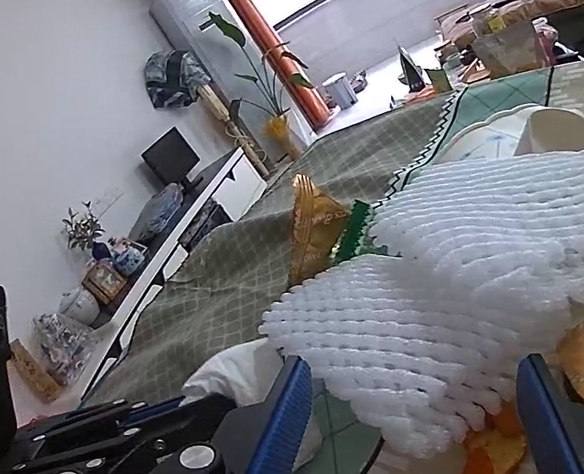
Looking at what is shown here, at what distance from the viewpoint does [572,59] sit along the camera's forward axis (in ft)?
3.649

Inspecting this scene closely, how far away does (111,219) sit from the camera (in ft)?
7.996

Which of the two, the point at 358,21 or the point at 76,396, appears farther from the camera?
the point at 358,21

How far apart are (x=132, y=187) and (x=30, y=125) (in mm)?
731

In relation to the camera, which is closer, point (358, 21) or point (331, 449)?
point (331, 449)

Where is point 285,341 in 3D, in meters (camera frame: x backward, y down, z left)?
(-0.182, 0.040, 0.003)

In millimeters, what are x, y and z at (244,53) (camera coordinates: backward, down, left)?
(-3361, -1362, 409)

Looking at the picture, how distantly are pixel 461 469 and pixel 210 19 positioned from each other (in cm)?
357.6

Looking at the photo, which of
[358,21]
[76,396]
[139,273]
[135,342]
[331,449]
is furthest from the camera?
[358,21]

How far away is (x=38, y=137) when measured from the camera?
7.195 feet

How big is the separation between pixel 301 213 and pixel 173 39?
3630 mm

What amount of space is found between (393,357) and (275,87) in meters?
3.625

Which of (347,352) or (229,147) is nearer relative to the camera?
(347,352)

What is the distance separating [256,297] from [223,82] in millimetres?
3298

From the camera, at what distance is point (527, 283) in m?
0.117

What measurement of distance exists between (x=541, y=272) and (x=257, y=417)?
0.085 meters

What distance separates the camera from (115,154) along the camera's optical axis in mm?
2629

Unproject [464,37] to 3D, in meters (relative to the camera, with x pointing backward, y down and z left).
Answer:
(-1.739, -0.846, -0.681)

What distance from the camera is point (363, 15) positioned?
4.486 m

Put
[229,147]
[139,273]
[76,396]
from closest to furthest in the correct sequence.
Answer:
[76,396] < [139,273] < [229,147]

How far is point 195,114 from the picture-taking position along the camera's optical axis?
338.6 centimetres

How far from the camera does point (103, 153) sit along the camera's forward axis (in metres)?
2.546

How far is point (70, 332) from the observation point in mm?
1812
